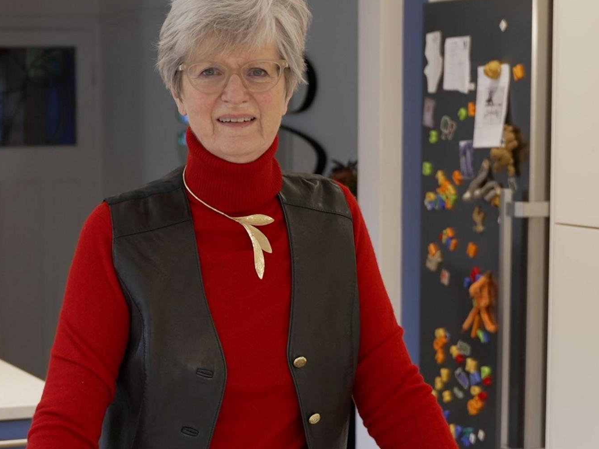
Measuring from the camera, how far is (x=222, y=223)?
1435 millimetres

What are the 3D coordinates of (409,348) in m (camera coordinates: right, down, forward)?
(0.41, 0.47, 4.03)

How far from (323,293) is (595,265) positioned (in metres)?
1.62

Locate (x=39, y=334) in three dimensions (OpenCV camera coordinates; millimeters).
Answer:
(-1668, 708, 6754)

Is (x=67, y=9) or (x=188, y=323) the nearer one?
(x=188, y=323)

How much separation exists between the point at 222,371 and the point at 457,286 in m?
2.18

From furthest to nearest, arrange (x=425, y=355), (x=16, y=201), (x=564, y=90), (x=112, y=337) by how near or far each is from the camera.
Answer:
1. (x=16, y=201)
2. (x=425, y=355)
3. (x=564, y=90)
4. (x=112, y=337)

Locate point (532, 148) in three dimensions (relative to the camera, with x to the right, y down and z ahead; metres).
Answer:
(0.66, -0.22, 3.07)

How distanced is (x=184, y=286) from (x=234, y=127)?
0.71ft

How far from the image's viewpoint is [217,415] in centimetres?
134

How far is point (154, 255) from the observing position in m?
1.38

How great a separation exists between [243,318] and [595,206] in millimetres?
1718

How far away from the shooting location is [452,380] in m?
3.49

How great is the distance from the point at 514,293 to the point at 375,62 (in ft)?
3.70

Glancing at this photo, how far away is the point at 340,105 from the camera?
505cm

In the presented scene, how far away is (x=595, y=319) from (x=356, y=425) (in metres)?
1.49

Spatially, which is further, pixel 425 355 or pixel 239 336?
pixel 425 355

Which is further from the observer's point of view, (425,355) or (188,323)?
(425,355)

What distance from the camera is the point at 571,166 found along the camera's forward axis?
2.95 m

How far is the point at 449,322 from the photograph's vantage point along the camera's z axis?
3.49 m

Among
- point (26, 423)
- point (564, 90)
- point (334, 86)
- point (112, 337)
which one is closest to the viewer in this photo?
point (112, 337)

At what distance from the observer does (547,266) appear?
314 cm

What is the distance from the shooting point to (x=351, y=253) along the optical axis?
149cm
